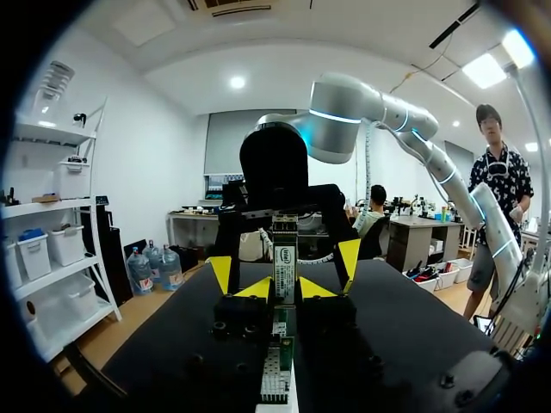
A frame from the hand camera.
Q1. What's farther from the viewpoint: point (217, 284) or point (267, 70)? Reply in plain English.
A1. My answer is point (267, 70).

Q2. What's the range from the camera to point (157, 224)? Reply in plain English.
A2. It's 2.17 m away.

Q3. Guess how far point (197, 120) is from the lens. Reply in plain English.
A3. Its depth is about 2.95 m.

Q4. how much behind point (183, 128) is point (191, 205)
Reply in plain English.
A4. Something like 0.48 m.

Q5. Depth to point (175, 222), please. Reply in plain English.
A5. I'd estimate 2.59 m.

